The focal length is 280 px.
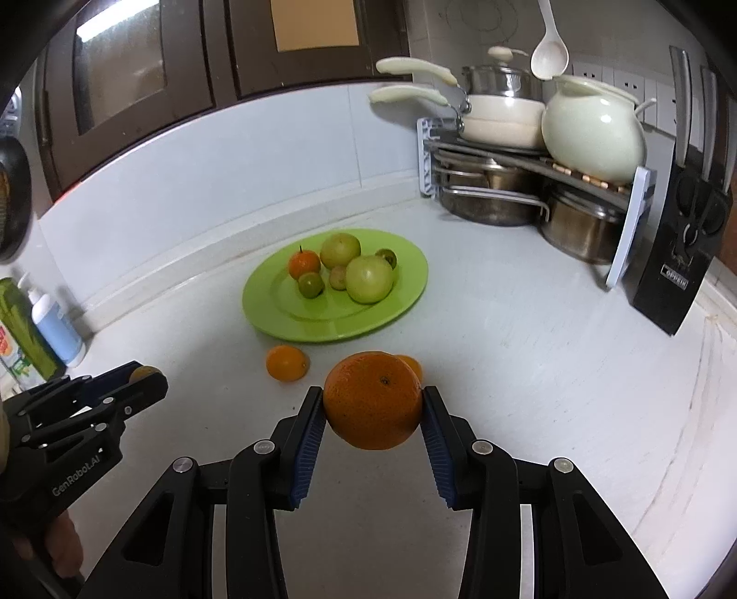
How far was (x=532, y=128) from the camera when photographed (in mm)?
304

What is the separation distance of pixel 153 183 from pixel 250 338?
0.992 ft

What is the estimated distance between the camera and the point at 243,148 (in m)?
0.348

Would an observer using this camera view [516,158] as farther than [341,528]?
Yes

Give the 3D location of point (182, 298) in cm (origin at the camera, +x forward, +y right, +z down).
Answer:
(36.4, -29.2, -2.7)

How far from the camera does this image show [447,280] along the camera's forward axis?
323 mm

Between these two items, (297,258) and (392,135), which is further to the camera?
(392,135)

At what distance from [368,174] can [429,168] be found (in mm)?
117

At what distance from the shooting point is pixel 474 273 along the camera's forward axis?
0.329m

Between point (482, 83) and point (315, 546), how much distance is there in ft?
1.893

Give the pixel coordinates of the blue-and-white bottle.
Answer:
(58, 322)

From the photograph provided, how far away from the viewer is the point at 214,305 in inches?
13.27

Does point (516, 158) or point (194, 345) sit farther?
point (516, 158)

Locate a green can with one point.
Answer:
[18,322]

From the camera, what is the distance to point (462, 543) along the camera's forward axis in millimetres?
126

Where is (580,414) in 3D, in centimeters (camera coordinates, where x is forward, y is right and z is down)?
(17.5, 16.8, 8.0)

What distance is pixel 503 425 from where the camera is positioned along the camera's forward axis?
18.4cm

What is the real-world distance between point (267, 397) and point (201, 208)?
0.333m

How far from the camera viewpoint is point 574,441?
160 millimetres
